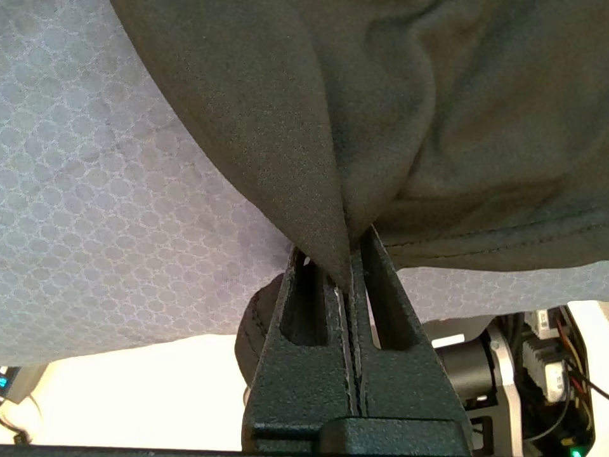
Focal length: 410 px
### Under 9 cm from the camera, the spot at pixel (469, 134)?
No.

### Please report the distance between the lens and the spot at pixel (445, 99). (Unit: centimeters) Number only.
13.1

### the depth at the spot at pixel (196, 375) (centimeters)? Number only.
80.0

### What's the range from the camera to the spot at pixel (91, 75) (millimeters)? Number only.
124

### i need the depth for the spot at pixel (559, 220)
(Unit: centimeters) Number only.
14.6

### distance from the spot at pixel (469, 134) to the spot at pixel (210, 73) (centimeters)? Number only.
8.2

